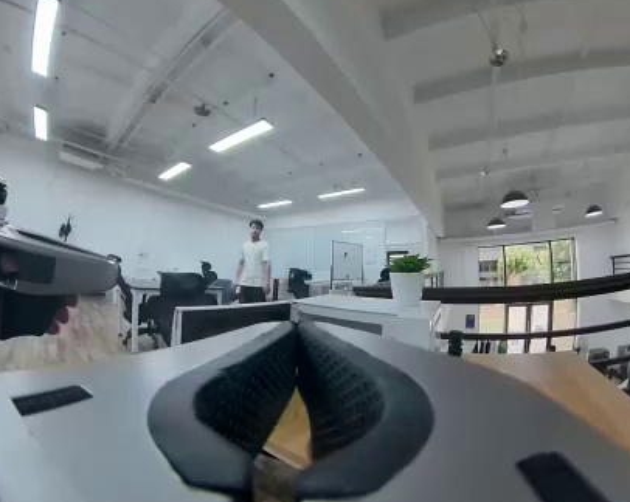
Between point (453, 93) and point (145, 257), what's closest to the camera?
point (453, 93)
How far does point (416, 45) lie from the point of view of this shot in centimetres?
225 centimeters
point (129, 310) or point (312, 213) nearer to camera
point (129, 310)
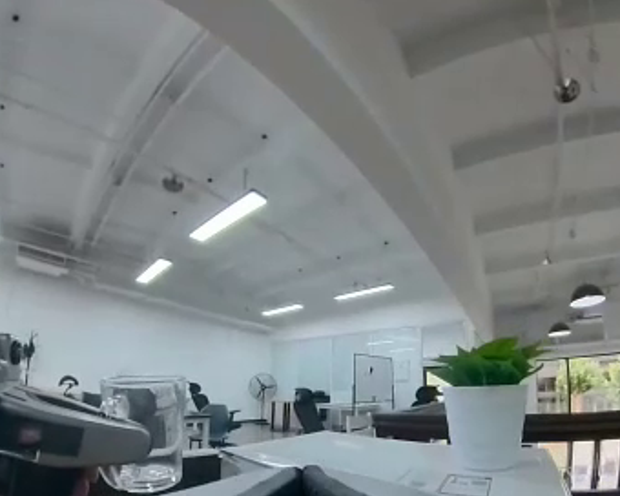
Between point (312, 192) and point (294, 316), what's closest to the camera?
point (312, 192)
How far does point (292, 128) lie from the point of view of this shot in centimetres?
323 centimeters
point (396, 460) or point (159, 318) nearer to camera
point (396, 460)
